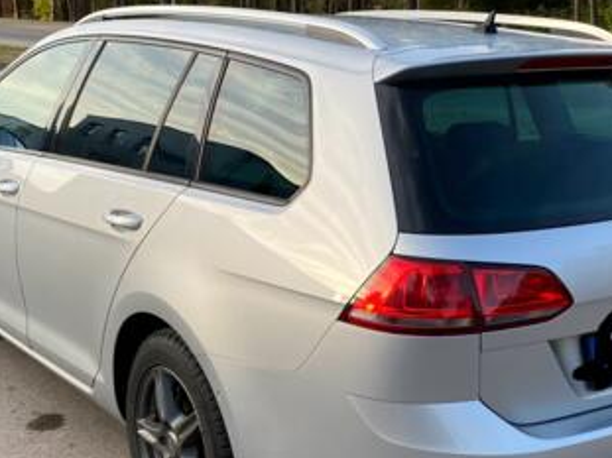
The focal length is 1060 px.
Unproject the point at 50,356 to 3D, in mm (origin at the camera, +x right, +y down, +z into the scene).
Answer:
(-986, 499, 4196)

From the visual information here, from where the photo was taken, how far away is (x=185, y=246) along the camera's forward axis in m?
3.22

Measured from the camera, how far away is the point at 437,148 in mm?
2806

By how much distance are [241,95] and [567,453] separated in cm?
149

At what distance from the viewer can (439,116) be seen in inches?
113

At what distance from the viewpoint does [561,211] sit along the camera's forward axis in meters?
2.81

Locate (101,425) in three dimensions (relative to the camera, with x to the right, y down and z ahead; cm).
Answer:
(-85, 83, 450)

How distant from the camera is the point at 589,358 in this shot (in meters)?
2.76

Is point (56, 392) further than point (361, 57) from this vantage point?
Yes

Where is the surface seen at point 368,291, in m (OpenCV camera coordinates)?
(0.16, 0.16, 2.65)

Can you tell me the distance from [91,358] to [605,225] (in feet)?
6.34

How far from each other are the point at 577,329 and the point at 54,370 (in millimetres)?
2266

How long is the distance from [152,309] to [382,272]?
3.19 ft

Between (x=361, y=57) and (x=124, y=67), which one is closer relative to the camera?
(x=361, y=57)

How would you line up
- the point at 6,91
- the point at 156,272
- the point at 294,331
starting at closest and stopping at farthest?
the point at 294,331 → the point at 156,272 → the point at 6,91

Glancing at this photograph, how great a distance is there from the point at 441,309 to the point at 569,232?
439mm

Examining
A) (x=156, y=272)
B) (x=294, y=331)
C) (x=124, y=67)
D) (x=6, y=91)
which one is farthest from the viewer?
(x=6, y=91)

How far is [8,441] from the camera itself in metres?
4.36

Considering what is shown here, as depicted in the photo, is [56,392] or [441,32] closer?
[441,32]

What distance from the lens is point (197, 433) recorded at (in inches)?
130

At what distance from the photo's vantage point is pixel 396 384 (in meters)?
2.60

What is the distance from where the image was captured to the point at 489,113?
2.93 meters

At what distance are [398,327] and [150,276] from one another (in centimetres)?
104
